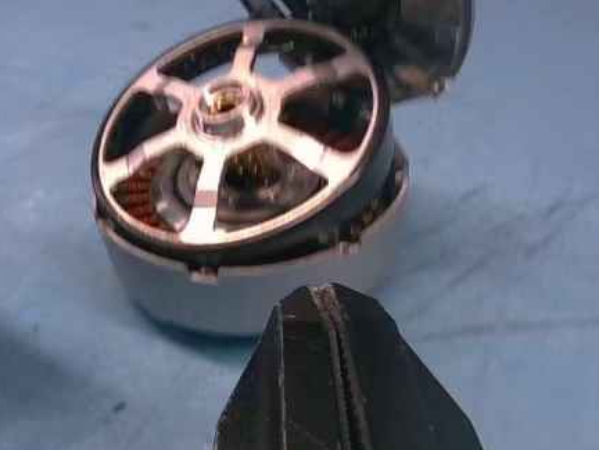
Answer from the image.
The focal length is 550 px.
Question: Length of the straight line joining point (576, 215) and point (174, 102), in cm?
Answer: Roughly 13 centimetres in a straight line.

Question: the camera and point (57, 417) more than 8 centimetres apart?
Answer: yes

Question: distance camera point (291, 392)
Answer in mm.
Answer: 67 millimetres.

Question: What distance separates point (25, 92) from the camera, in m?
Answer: 0.25 metres or so.

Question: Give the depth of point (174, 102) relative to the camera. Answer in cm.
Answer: It's about 16 centimetres away.

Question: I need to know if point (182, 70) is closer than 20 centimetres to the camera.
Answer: yes

